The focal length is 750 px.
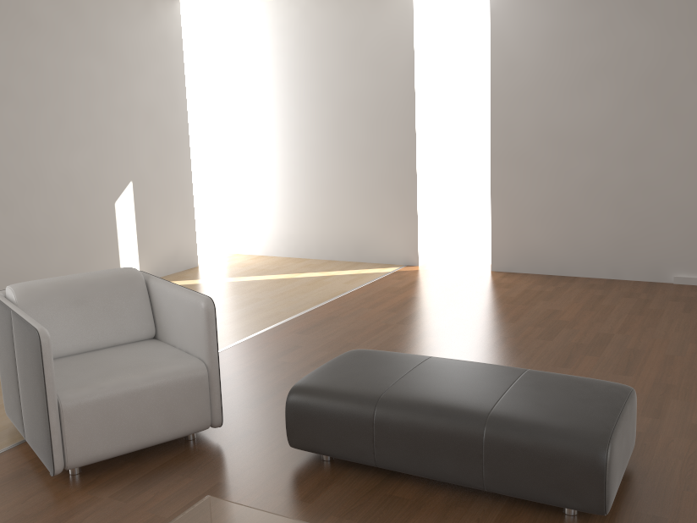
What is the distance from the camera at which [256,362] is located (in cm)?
447

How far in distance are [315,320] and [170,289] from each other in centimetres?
193

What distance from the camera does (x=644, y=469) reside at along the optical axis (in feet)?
9.93

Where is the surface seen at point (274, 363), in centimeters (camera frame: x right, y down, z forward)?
(-44, 60, 445)

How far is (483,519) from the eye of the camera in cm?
269

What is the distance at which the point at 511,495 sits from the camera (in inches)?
107

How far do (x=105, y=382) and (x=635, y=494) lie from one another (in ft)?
6.93

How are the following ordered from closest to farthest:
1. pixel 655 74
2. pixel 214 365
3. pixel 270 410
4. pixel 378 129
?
pixel 214 365 → pixel 270 410 → pixel 655 74 → pixel 378 129

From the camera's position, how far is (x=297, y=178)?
7607 mm

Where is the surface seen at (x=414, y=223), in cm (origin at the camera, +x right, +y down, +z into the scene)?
(62, -36, 708)

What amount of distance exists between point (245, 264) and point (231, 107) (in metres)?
1.69

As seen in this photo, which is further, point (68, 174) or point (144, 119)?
point (144, 119)

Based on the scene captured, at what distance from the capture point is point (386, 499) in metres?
2.84

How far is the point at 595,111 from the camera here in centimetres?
614

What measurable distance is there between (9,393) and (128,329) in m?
0.60

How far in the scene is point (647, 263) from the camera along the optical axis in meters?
6.17

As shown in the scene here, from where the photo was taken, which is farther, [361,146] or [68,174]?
[361,146]

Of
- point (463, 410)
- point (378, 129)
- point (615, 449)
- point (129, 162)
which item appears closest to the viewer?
point (615, 449)

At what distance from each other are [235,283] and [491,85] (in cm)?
283

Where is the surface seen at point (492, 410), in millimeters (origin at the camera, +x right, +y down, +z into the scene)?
(526, 545, 2774)

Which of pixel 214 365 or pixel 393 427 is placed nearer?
pixel 393 427

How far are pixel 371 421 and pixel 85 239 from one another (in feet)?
13.4

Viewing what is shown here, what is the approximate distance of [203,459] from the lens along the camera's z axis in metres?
3.22
